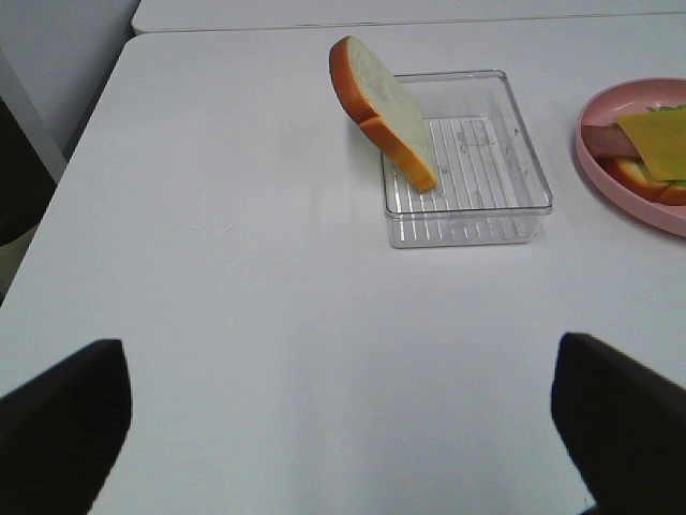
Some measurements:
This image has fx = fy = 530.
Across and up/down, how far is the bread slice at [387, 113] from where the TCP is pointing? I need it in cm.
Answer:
4.4 right, 0.9 up
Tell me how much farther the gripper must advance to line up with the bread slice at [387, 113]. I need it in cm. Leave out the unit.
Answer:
35.5
